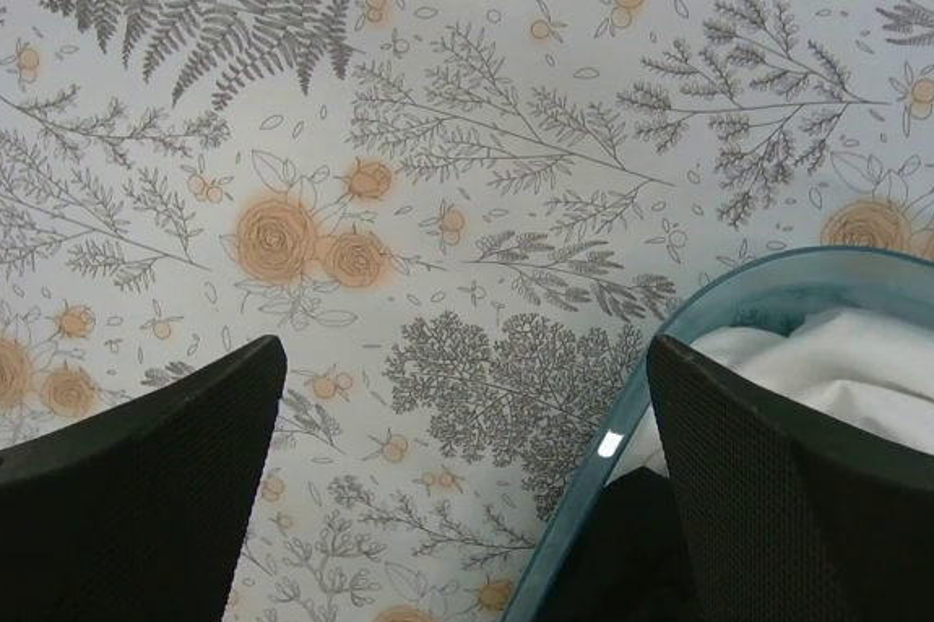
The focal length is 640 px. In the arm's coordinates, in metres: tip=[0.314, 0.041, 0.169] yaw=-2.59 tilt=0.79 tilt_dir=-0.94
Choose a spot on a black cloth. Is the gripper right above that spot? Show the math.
Black cloth: at (622, 593)
Going straight down, the gripper lands at: (494, 280)
Error right in the picture ≈ 0.054 m
Error up in the picture ≈ -0.114 m
Picture right, in the arm's axes = (cos(yaw), sin(yaw)) = (cos(-2.59), sin(-2.59)) = (-0.852, -0.524)
Picture up, in the arm's axes = (-sin(yaw), cos(yaw)) = (0.524, -0.852)
Move = error right * picture right + error up * picture up = 0.054 * (-0.852, -0.524) + (-0.114) * (0.524, -0.852) = (-0.106, 0.069) m
Goal = tip + move = (0.314, 0.041) + (-0.106, 0.069) = (0.208, 0.110) m
Distance to move = sqrt((-0.106)^2 + 0.069^2) = 0.126 m
Lined up (within 0.02 m)? 0.126 >= 0.02, so no
